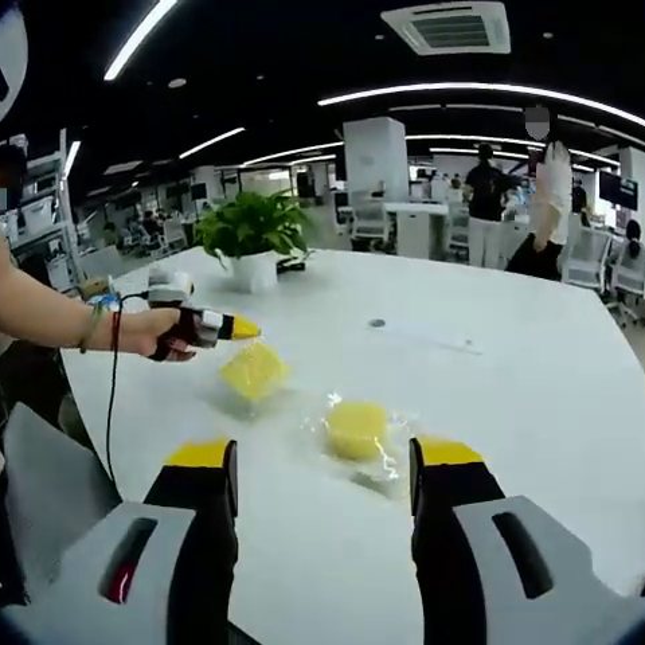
Prompt: 2 inches: is the yellow silicone block at (257, 372) wider than that? (yes/no)
Response: yes

